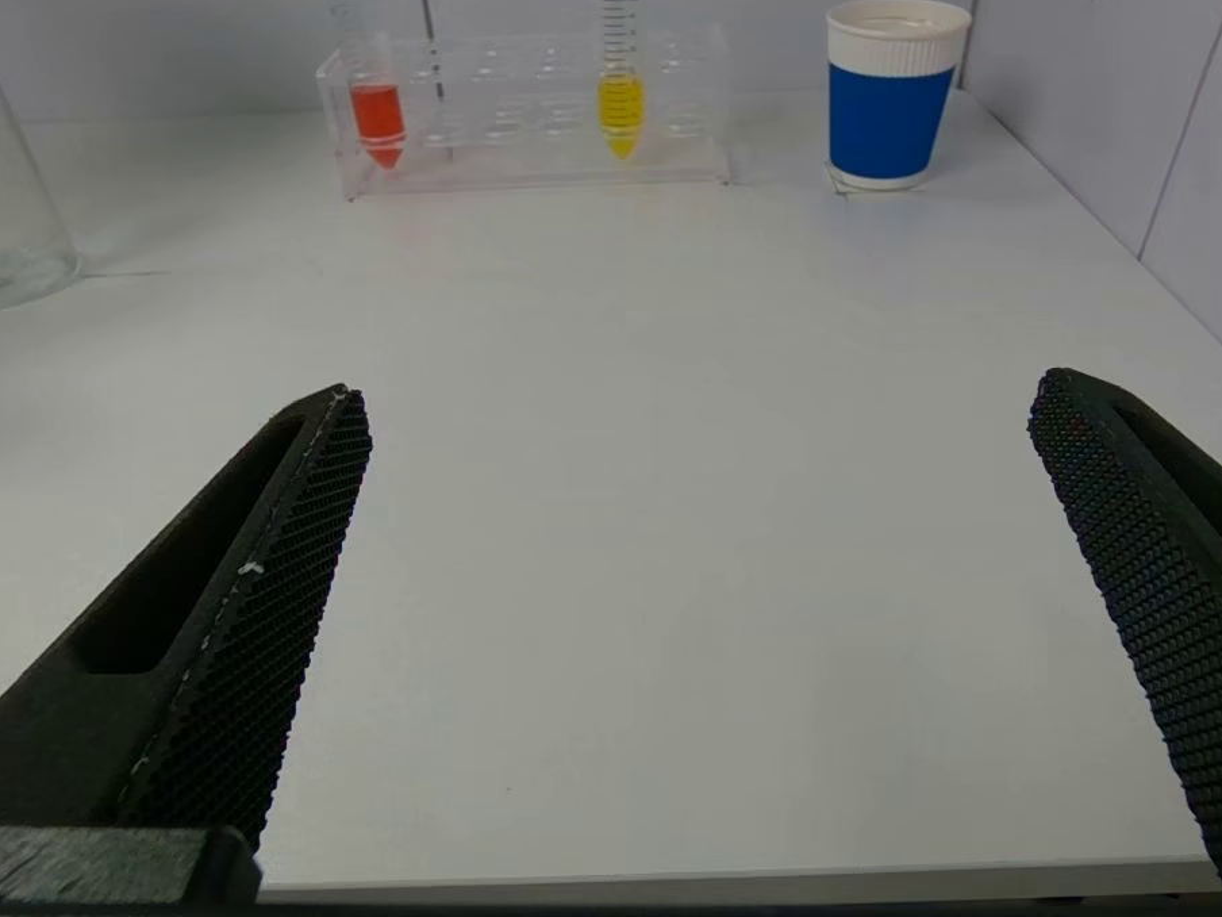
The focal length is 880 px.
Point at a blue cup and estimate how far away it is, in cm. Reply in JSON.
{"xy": [899, 35], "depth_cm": 45.4}
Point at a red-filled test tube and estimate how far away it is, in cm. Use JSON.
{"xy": [376, 103], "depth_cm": 51.6}
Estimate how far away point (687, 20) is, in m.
0.645
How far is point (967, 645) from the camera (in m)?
0.259
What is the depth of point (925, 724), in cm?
23.9
